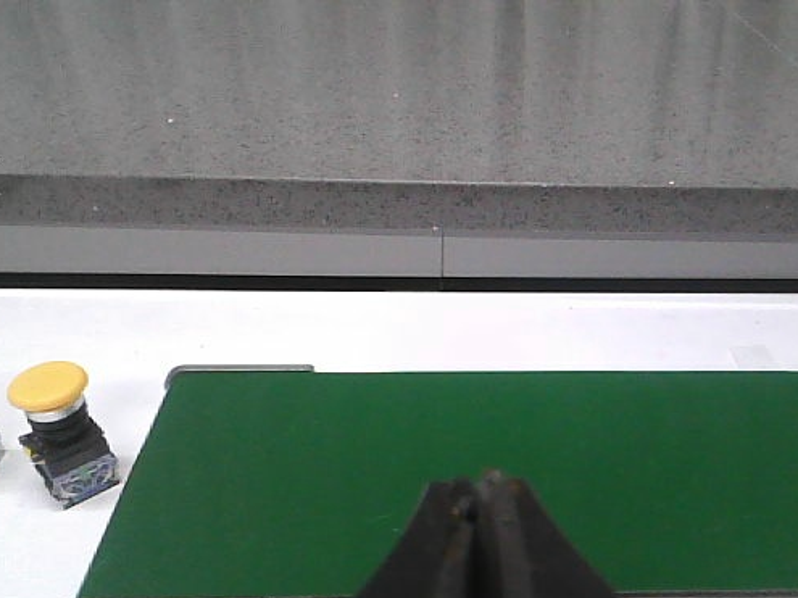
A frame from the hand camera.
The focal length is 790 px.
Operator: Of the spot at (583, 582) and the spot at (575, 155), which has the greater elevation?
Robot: The spot at (583, 582)
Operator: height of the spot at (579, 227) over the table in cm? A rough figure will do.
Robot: Roughly 6 cm
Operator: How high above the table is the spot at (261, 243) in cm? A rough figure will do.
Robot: Roughly 4 cm
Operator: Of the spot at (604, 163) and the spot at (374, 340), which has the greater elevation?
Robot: The spot at (604, 163)
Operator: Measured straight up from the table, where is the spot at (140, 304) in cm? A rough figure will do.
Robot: Roughly 0 cm
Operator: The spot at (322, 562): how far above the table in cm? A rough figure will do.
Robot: Roughly 7 cm
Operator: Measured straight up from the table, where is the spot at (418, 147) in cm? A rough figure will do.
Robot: Roughly 10 cm
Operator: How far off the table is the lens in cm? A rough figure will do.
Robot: Roughly 34 cm
